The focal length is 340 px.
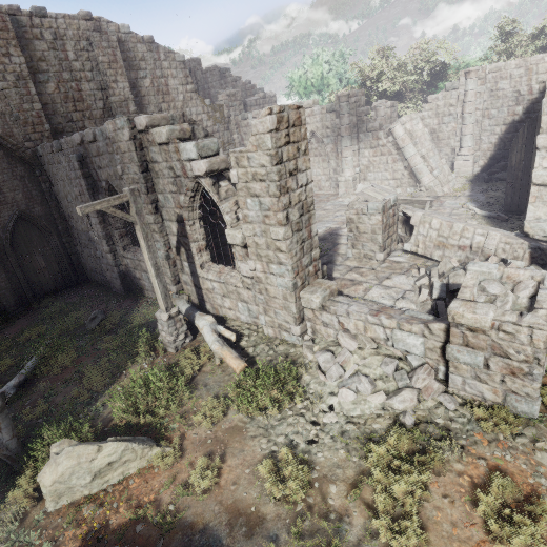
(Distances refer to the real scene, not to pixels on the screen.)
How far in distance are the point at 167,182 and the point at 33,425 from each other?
7.37m

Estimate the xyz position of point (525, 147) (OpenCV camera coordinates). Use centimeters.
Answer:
(957, -482, 1325)

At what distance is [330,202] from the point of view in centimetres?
2092

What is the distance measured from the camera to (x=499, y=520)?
4723mm

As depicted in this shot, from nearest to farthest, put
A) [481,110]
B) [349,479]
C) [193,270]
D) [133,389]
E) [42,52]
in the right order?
[349,479], [133,389], [193,270], [42,52], [481,110]

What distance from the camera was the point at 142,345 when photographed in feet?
32.3

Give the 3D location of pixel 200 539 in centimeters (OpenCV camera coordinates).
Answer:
(-110, 393, 509)

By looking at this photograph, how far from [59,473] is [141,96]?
2057cm

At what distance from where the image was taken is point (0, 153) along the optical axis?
1498 centimetres

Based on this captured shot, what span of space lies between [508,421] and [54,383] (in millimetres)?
11076

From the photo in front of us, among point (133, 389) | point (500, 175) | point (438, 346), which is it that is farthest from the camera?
point (500, 175)

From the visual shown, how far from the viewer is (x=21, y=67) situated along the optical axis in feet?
48.7

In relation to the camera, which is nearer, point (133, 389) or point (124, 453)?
point (124, 453)

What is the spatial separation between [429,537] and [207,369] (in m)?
5.65

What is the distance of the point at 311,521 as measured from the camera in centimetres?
504

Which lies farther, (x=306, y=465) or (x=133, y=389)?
(x=133, y=389)

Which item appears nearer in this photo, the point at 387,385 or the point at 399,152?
the point at 387,385

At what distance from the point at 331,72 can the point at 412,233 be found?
98.6 ft

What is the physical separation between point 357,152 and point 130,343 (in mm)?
16900

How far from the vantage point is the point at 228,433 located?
6746mm

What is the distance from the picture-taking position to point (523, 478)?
17.0ft

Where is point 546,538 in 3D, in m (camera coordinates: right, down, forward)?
(3.38, 3.28, 4.52)

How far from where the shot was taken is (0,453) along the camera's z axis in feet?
21.5
